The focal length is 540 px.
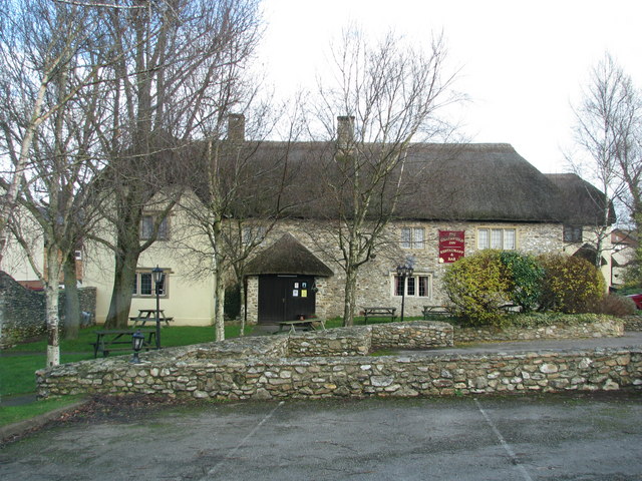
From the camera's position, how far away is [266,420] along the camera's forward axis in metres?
8.12

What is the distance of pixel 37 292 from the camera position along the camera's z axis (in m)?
22.6

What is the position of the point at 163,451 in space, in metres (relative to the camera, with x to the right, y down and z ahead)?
(-1.96, 2.62, 6.73)

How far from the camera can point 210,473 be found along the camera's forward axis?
589cm

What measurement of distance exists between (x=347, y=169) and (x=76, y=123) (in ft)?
33.0

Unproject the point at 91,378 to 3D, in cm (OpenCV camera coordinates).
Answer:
(-406, 244, 962)

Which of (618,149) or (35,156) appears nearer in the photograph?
(35,156)

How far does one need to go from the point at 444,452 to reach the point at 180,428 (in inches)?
148

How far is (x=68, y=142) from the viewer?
11.4 m

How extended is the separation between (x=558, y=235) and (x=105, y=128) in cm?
2246

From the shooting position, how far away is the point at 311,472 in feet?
19.1

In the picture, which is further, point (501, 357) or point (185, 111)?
point (185, 111)

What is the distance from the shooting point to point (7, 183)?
10.2m

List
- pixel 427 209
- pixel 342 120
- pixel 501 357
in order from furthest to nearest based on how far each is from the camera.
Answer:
pixel 427 209
pixel 342 120
pixel 501 357

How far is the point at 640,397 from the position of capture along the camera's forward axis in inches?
347

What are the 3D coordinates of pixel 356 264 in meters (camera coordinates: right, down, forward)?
(1.26, 0.83, 19.17)

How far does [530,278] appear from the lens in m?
18.8

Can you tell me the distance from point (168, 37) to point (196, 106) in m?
3.05

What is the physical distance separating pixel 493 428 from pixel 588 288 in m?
14.0

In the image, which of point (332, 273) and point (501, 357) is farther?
point (332, 273)

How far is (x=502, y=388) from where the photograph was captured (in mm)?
9297

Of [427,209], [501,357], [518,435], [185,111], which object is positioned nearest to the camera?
[518,435]

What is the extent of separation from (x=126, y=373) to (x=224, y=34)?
26.3 feet
